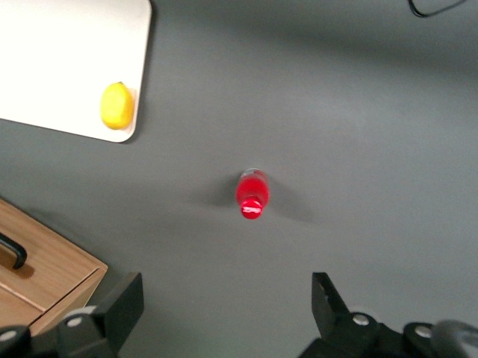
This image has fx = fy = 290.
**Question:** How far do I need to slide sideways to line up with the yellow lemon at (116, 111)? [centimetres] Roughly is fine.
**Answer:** left 21 centimetres

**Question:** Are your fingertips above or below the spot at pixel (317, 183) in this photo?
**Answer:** below

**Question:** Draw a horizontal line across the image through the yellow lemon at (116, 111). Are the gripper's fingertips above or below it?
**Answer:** below

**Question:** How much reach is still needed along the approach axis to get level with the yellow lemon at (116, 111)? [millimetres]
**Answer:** about 357 millimetres

